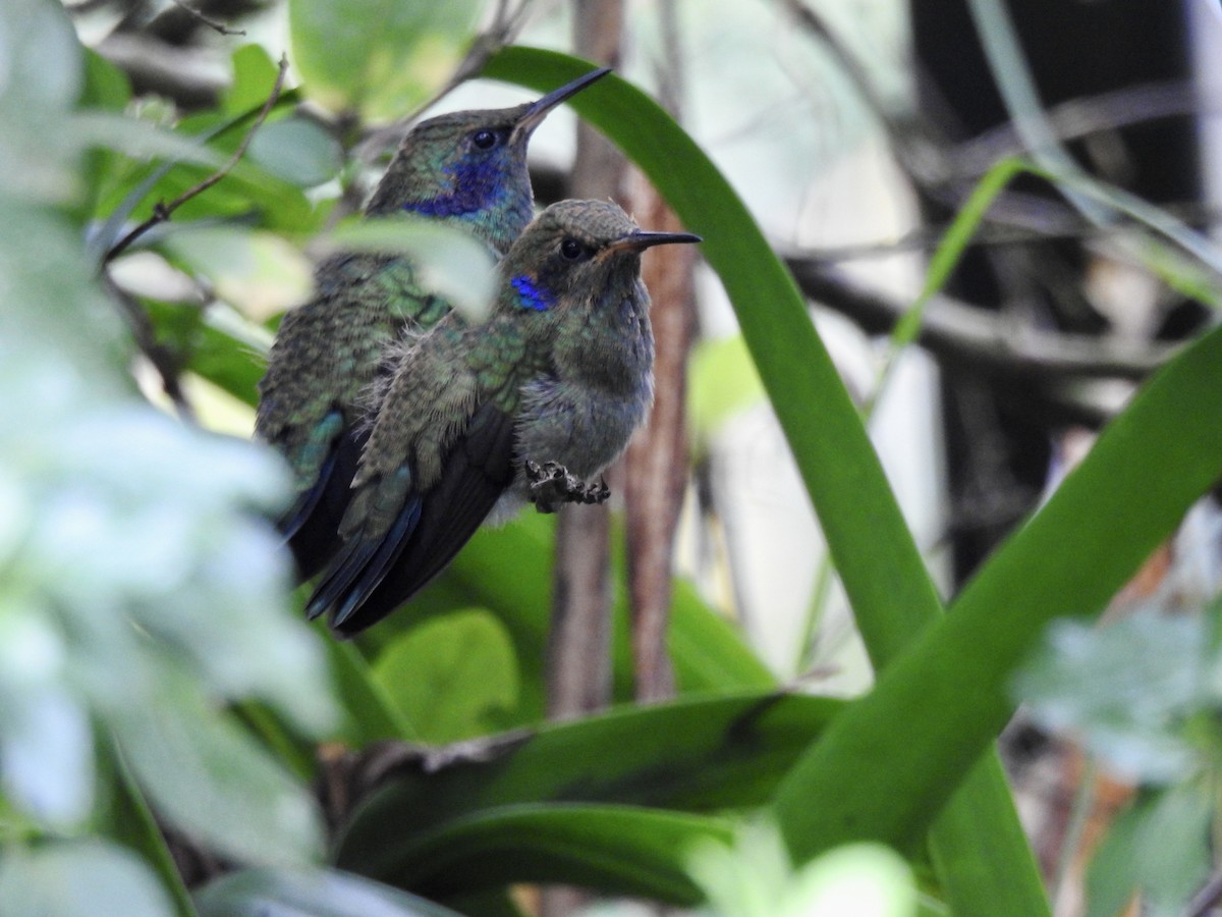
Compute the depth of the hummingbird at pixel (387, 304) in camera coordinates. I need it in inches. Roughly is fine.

14 in

